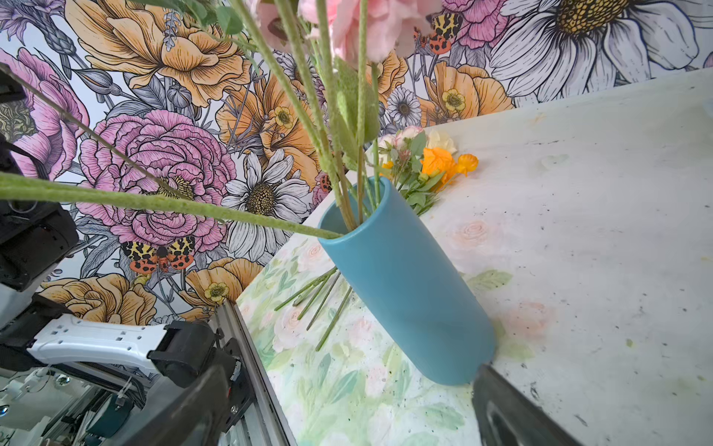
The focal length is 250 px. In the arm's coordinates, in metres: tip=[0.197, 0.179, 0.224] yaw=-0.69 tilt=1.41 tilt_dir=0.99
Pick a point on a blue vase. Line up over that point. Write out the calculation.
Blue vase: at (390, 257)
Where the gripper would land: below the image
Offset right in the image ≈ 0.013 m
Offset up in the image ≈ 0.088 m
Image right, in the arm's axes = (cos(yaw), sin(yaw)) = (cos(-0.69), sin(-0.69)) = (0.771, -0.637)
Image up, in the arm's axes = (-sin(yaw), cos(yaw)) = (0.637, 0.771)
Move = offset right × image right + offset up × image up = 0.013 × (0.771, -0.637) + 0.088 × (0.637, 0.771) = (0.066, 0.060) m
Goal = tip + move = (0.197, 0.179) + (0.066, 0.060) = (0.263, 0.239) m
Length of the move = √(0.066² + 0.060²) = 0.089 m
Already lined up (within 0.02 m)? 0.089 ≥ 0.02, so no
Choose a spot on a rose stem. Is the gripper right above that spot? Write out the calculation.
Rose stem: at (345, 299)
Where the gripper would land: below the image
Offset right in the image ≈ -0.150 m
Offset up in the image ≈ 0.249 m
Image right, in the arm's axes = (cos(yaw), sin(yaw)) = (cos(-0.69), sin(-0.69)) = (0.771, -0.637)
Image up, in the arm's axes = (-sin(yaw), cos(yaw)) = (0.637, 0.771)
Move = offset right × image right + offset up × image up = -0.150 × (0.771, -0.637) + 0.249 × (0.637, 0.771) = (0.043, 0.288) m
Goal = tip + move = (0.197, 0.179) + (0.043, 0.288) = (0.240, 0.467) m
Length of the move = √(0.043² + 0.288²) = 0.291 m
Lined up (within 0.02 m)? 0.291 ≥ 0.02, so no
